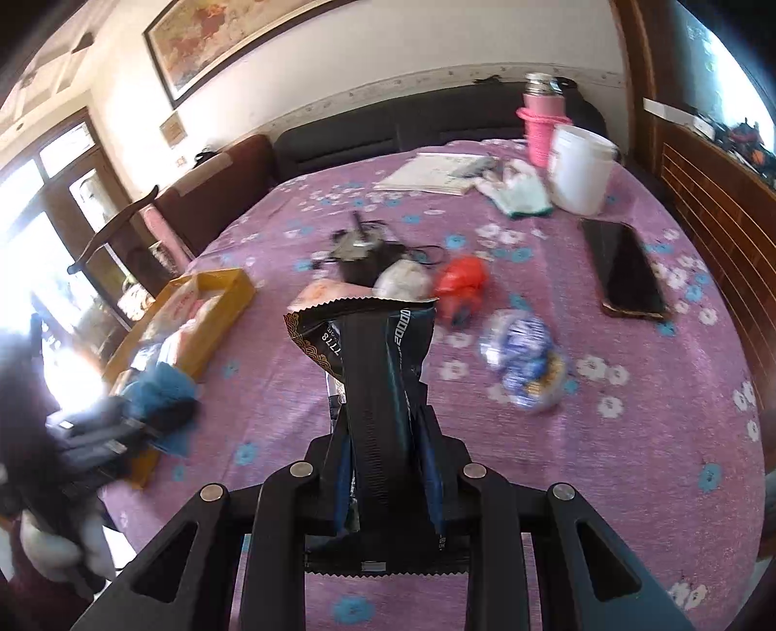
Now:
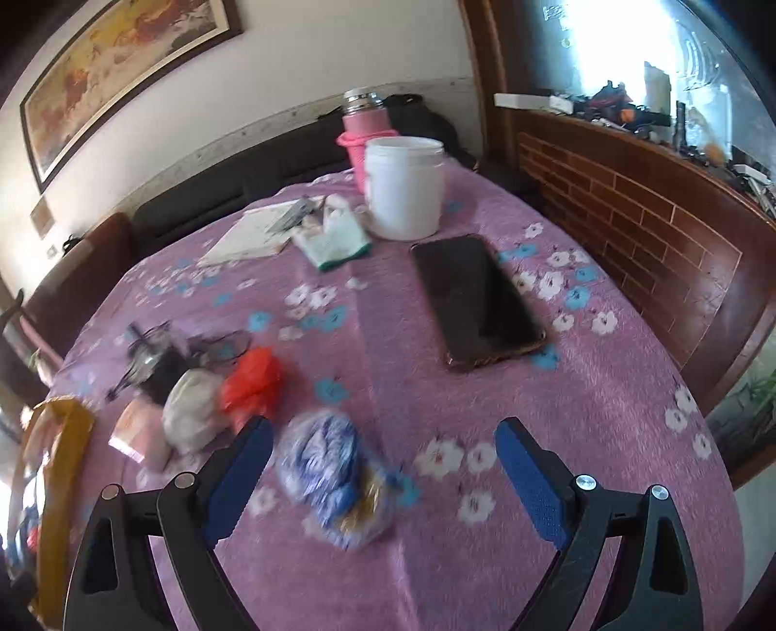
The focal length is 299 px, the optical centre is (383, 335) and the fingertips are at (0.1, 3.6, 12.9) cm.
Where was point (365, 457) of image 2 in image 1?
[553, 347]
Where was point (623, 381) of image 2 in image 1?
[712, 359]
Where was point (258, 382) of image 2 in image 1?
[475, 278]
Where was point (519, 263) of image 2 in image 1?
[657, 256]
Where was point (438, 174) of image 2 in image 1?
[608, 168]
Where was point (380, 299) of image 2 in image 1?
[557, 251]
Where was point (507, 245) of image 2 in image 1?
[650, 240]
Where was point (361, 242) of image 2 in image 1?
[545, 204]
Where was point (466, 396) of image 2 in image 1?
[613, 333]
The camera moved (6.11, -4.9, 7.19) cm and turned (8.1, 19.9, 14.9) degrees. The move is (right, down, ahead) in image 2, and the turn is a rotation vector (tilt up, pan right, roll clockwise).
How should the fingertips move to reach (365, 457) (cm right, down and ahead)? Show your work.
In image 1: (553, 347)
Lens distortion: too large to triangulate
Estimated depth ≈ 14.6 cm
Right of the camera ≈ -0.9 cm
Down from the camera ≈ 6.4 cm
Offset = (right, down, depth) − fingertips = (-0.9, 6.4, 14.6) − (0.1, 3.6, 12.9) = (-1.0, 2.8, 1.7) cm
If I closed now, would that point be between the fingertips? no
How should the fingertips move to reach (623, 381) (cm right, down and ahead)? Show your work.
In image 1: (712, 359)
Lens distortion: too large to triangulate
Estimated depth ≈ 14.5 cm
Right of the camera ≈ 15.6 cm
Down from the camera ≈ 3.0 cm
Offset = (right, down, depth) − fingertips = (15.6, 3.0, 14.5) − (0.1, 3.6, 12.9) = (15.5, -0.6, 1.6) cm
If I closed now, would that point be between the fingertips? no
